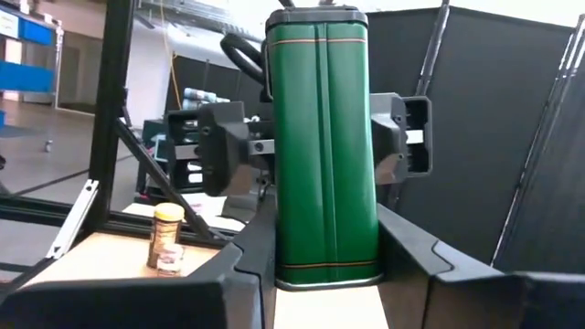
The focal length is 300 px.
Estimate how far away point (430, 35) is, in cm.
125.4
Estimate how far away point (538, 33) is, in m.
1.178
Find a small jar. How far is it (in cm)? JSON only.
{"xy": [169, 264], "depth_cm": 47.9}
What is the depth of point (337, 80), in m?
0.086
